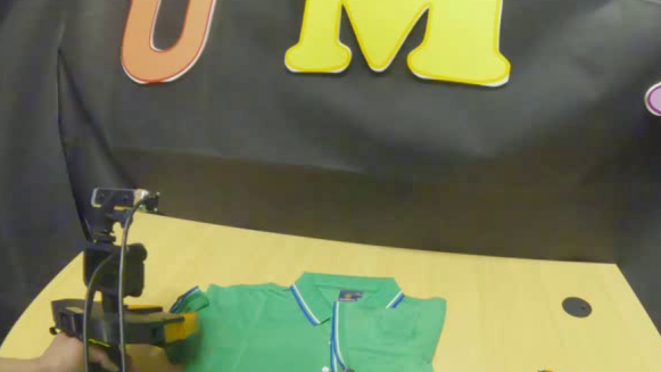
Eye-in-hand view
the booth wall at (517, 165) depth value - 0.506 m
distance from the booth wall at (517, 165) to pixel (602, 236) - 0.252 m
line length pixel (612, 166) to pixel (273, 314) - 0.598 m
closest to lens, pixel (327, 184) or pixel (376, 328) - pixel (376, 328)
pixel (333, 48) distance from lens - 0.533 m
